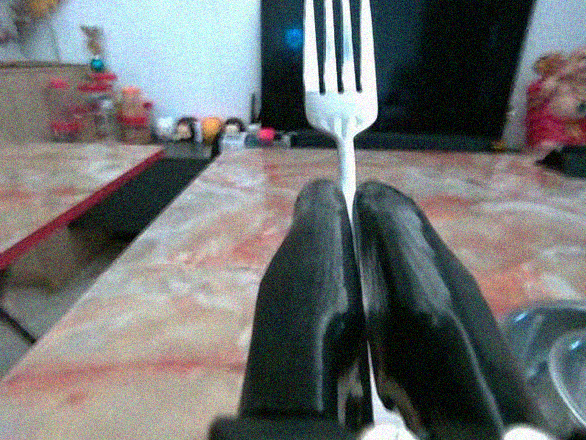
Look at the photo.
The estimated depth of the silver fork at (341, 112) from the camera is 121 millimeters.
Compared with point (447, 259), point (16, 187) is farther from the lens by 587 millimeters.
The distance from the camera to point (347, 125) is 120 millimeters.
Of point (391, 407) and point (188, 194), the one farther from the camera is point (188, 194).
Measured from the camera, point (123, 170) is 770 millimeters away.
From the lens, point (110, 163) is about 816 millimeters away.
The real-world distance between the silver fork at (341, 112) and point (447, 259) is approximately 69 millimeters.
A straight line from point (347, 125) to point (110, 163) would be 818 millimeters long.
